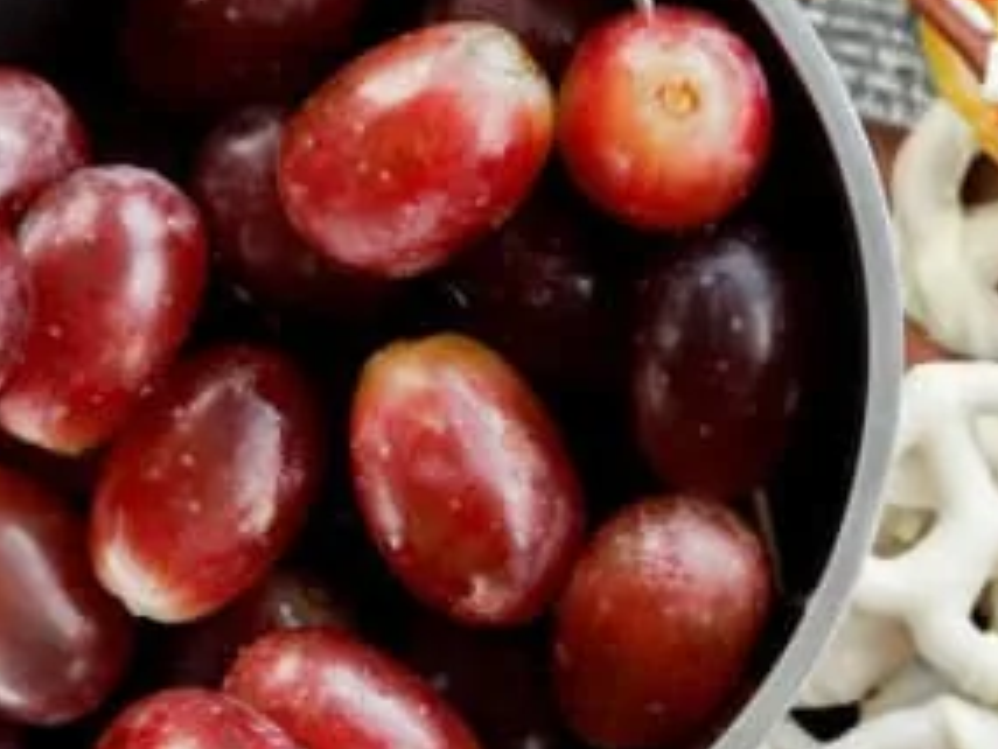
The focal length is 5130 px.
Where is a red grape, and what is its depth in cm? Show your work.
Location: (103, 302)
Edges: (54, 449), (145, 173)
Span in the image = √((145 - 54)² + (449 - 173)²) = 291 px
Physical span ≈ 2.5 cm
Distance = focal length × physical span / span in the image = 5130 × 2.5 / 291 = 44.1 cm
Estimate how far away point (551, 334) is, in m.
0.458
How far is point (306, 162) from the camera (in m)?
0.443
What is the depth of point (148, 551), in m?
0.444
